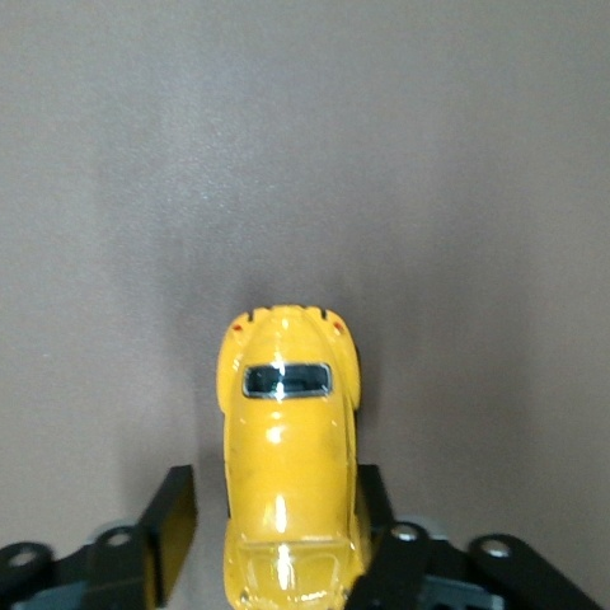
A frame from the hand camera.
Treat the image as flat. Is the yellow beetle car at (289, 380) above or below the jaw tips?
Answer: In the image, the yellow beetle car at (289, 380) is above the jaw tips.
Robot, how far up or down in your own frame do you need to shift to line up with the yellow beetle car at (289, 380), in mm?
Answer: A correction of 41 millimeters up.
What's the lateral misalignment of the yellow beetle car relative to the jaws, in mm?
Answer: It's 5 millimeters right.
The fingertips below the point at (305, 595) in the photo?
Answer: No.
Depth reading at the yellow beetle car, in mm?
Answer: I'd estimate 141 millimeters.
